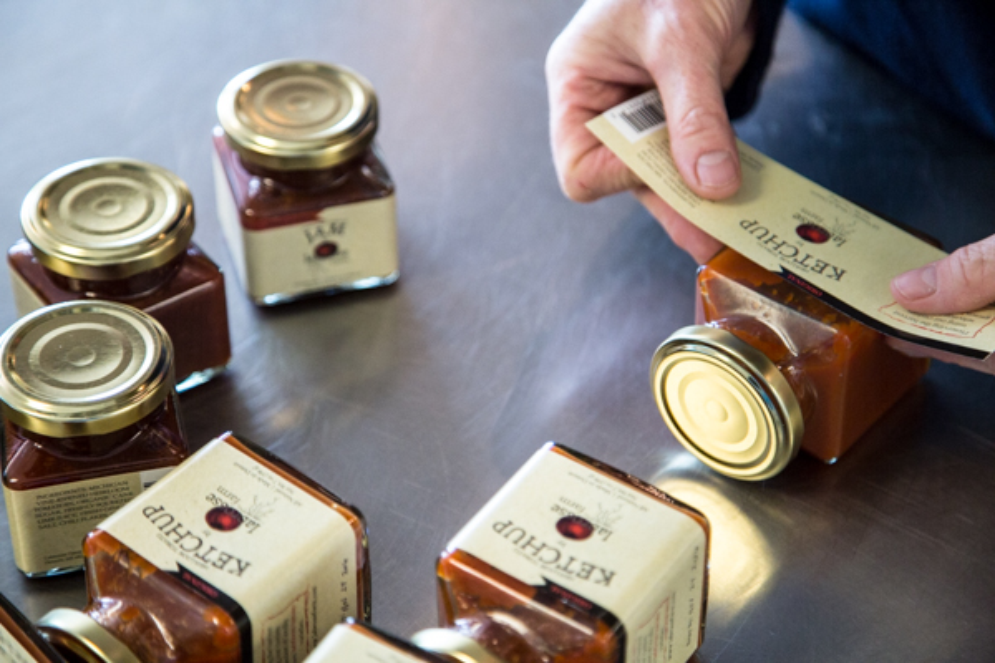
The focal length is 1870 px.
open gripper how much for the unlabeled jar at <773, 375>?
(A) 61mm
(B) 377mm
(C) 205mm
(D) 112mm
A

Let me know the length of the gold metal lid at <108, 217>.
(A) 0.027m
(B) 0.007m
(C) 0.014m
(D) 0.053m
D

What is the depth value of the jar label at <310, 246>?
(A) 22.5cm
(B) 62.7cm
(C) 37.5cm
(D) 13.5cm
B

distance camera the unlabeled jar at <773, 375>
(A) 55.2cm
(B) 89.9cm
A

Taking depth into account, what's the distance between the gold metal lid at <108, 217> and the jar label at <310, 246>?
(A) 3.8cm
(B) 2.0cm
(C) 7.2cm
C

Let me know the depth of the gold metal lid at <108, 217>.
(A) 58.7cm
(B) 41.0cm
A

